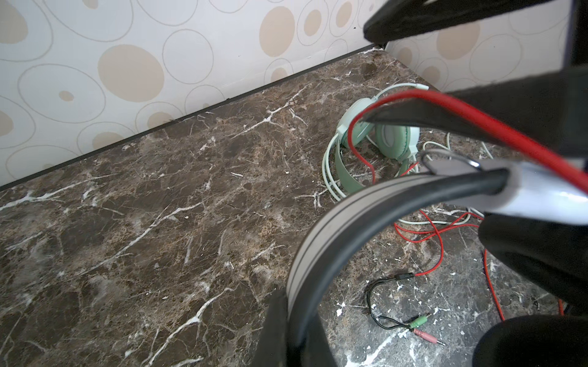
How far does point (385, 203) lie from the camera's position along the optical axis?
0.070 metres

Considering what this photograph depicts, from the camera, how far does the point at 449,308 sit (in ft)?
1.097

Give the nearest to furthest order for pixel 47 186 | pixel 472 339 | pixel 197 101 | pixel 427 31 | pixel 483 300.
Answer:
pixel 427 31, pixel 472 339, pixel 483 300, pixel 47 186, pixel 197 101

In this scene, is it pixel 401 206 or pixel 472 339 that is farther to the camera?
pixel 472 339

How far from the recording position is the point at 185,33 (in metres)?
0.402

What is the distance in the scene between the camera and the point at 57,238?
0.339 meters

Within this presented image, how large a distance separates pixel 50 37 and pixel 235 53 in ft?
0.993

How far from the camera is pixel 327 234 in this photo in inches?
3.03

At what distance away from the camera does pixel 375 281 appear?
1.114 ft

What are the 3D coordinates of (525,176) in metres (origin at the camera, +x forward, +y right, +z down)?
(0.063, 0.072, -0.002)

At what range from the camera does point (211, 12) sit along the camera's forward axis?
405 millimetres

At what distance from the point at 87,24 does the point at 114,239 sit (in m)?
0.321

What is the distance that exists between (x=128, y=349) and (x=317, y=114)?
53.2 centimetres

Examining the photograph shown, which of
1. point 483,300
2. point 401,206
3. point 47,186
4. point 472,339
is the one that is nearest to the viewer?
point 401,206

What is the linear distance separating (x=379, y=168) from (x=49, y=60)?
0.610 metres

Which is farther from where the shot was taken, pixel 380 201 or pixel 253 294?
pixel 253 294

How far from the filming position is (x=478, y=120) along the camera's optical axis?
68 mm

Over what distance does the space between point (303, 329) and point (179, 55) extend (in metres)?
0.515

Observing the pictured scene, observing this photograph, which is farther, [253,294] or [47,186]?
[47,186]

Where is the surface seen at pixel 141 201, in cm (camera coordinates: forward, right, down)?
(38.0, -27.7, 3.1)

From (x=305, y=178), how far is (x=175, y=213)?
0.828 feet

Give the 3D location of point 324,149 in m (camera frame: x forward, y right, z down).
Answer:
(0.470, 0.074, -0.071)

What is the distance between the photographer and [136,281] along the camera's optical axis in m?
0.319
